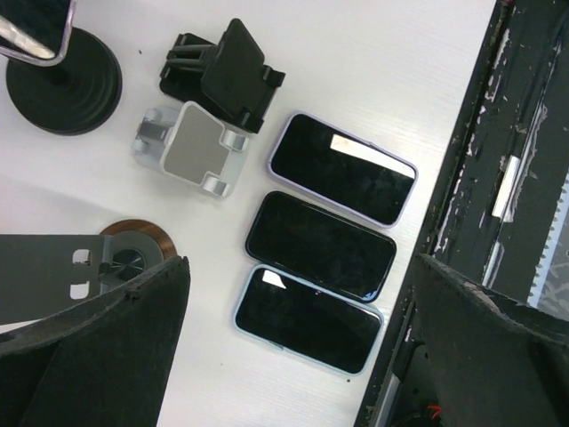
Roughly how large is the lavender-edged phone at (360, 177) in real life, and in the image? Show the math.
Real span ~ 14.9 cm
Edges: (279, 139), (407, 199)
Apparent span = sqrt((407 - 279)**2 + (199 - 139)**2) = 141 px
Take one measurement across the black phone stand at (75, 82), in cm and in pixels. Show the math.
Real span ~ 11.2 cm
Edges: (19, 111), (118, 61)
Apparent span = sqrt((118 - 19)**2 + (111 - 61)**2) = 111 px
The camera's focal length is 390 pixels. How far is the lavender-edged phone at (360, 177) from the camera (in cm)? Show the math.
Distance from the camera = focal length * real span / apparent span = 390 * 14.9 / 141 = 41.2 cm
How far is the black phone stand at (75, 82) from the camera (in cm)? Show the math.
Distance from the camera = focal length * real span / apparent span = 390 * 11.2 / 111 = 39.4 cm
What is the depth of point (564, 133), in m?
0.418
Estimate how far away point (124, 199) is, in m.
0.406
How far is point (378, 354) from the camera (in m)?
0.413
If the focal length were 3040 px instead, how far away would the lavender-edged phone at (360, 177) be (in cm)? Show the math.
Distance from the camera = focal length * real span / apparent span = 3040 * 14.9 / 141 = 321.2 cm
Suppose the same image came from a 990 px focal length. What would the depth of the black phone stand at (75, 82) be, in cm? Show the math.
Distance from the camera = focal length * real span / apparent span = 990 * 11.2 / 111 = 99.9 cm
